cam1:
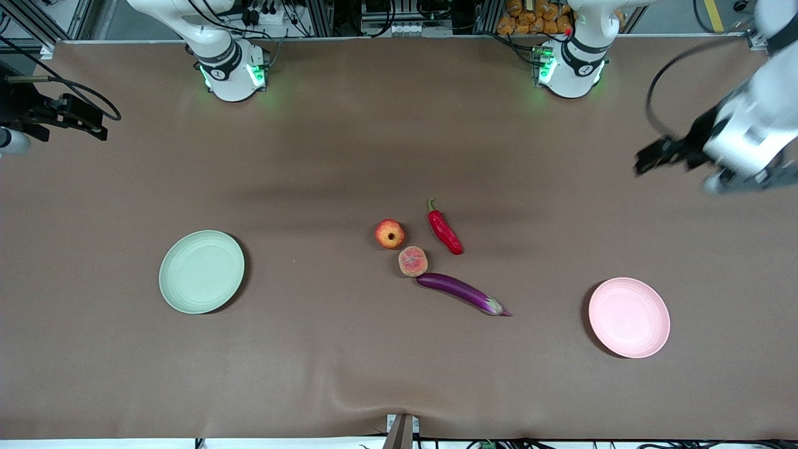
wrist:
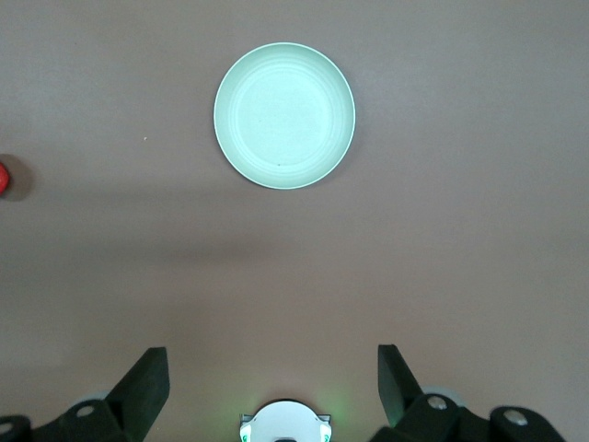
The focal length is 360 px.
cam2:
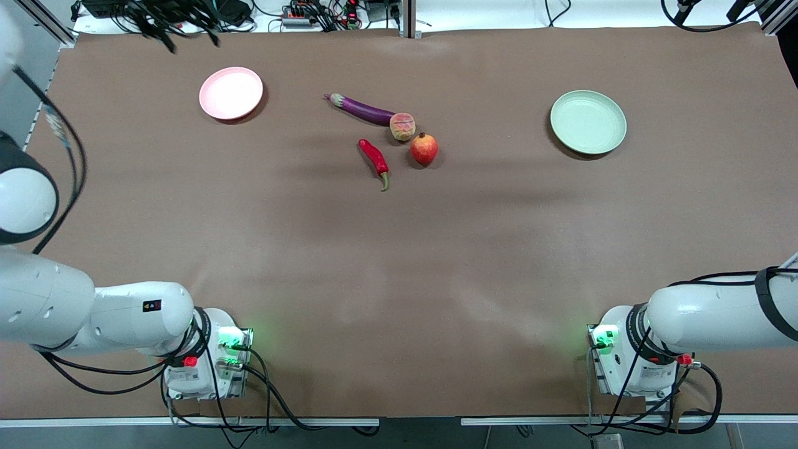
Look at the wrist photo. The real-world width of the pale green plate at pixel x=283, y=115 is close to 9.0 inches.
